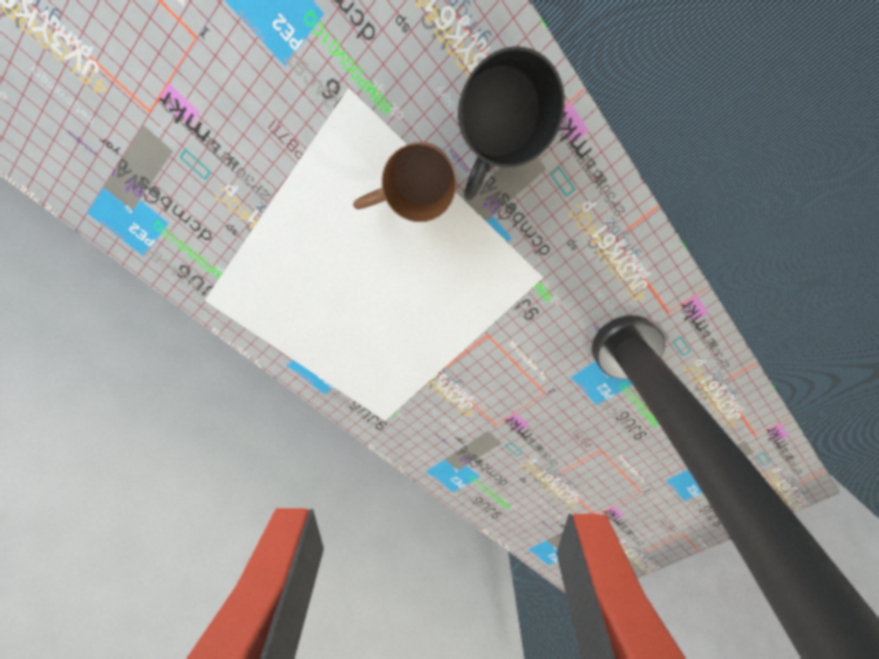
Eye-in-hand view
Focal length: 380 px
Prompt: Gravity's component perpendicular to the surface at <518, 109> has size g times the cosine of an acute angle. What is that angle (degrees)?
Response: 0°

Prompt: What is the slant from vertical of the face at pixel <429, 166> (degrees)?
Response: 90°

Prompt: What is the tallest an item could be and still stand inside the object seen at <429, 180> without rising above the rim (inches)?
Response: 2.9in

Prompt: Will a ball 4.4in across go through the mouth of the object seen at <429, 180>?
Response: no

